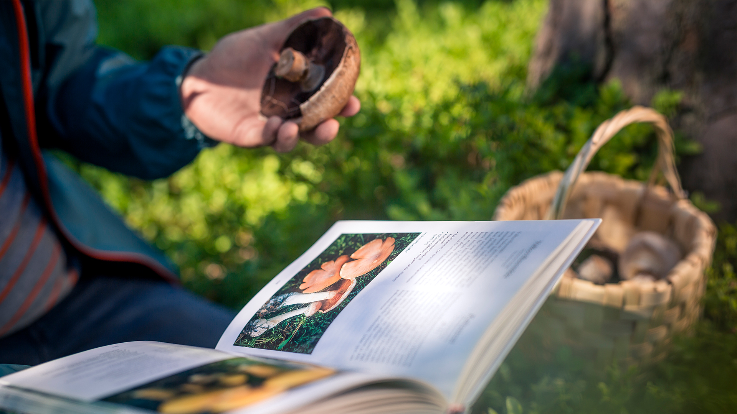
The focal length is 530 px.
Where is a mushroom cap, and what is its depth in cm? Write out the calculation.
Position in the image: (333, 84)
Edge pixels: (289, 119), (343, 26)
Apparent size = √((343 − 289)² + (119 − 26)²) = 108 px
Actual size ≈ 10.6 cm
Depth = focal length × actual size ÷ apparent size = 530 × 10.6 ÷ 108 = 52.0 cm
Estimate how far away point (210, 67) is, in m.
0.58
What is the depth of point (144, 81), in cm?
59.6
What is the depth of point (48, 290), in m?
0.56
